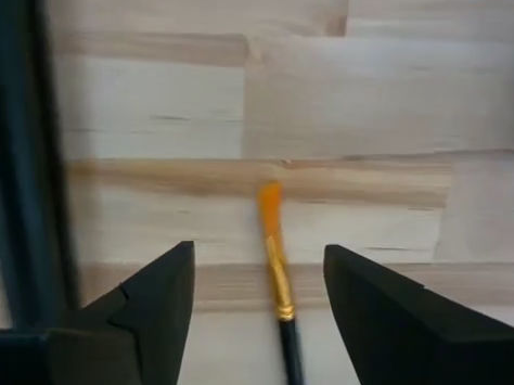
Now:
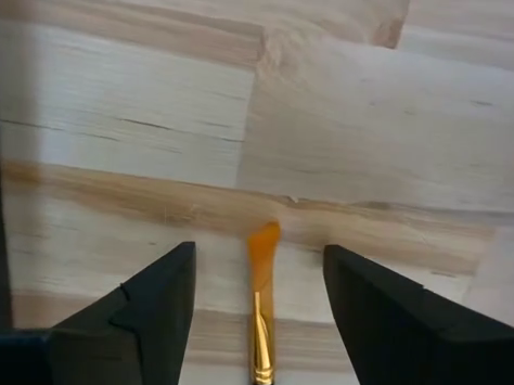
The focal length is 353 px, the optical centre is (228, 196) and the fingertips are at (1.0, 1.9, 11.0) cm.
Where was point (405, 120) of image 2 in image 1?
[362, 90]
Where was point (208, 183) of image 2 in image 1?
[221, 157]
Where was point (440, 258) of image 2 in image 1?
[414, 195]
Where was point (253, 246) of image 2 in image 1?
[261, 204]
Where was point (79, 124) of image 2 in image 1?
[121, 124]
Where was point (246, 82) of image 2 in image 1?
[239, 77]
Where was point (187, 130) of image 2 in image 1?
[201, 119]
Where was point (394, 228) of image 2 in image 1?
[371, 174]
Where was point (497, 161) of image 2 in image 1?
[441, 111]
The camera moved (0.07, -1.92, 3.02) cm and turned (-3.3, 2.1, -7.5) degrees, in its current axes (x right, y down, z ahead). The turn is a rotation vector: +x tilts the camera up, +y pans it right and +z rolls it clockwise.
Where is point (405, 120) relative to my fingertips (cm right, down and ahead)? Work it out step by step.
In image 1: (362, 90)
Lens distortion: small
Without the rotation = (362, 90) rotated by (3.3, -2.1, 7.5) degrees = (364, 87)
Parallax in x = 364 - 405 = -41 px
Pixels from centre = 364 - 228 = 136 px
Depth = (focal length · move right - pixels from centre · move ahead) / parallax = (353 · 0.07 - 136 · 3.02) / (-41) = (24.71 - 410.72) / (-41) = -386.01 / (-41) = 9.4 cm
Right of the camera = (x - centre x) · depth / focal length = (405 - 228) · 9.4 / 353 = 4.7 cm
Down from the camera = (y - centre y) · depth / focal length = (120 - 196) · 9.4 / 353 = -2.0 cm
From the fingertips = (right, down, depth) - fingertips = (4.7, -2.0, 9.4) - (1.0, 1.9, 11.0) = (3.7, -3.9, -1.6) cm
If I closed now, would that point be between the fingertips? no
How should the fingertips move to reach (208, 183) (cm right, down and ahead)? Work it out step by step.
In image 1: (221, 157)
Lens distortion: small
Without the rotation = (221, 157) rotated by (3.3, -2.1, 7.5) degrees = (215, 135)
Parallax in y = 135 - 183 = -48 px
Pixels from centre = 135 - 196 = -61 px
Depth = (focal length · move down - pixels from centre · move ahead) / parallax = (353 · (-1.92) - (-61) · 3.02) / (-48) = (-677.76 - (-184.22)) / (-48) = -493.54 / (-48) = 10.3 cm
Right of the camera = (x - centre x) · depth / focal length = (208 - 228) · 10.3 / 353 = -0.6 cm
Down from the camera = (y - centre y) · depth / focal length = (183 - 196) · 10.3 / 353 = -0.4 cm
From the fingertips = (right, down, depth) - fingertips = (-0.6, -0.4, 10.3) - (1.0, 1.9, 11.0) = (-1.6, -2.3, -0.7) cm
If I closed now, would that point be between the fingertips? no
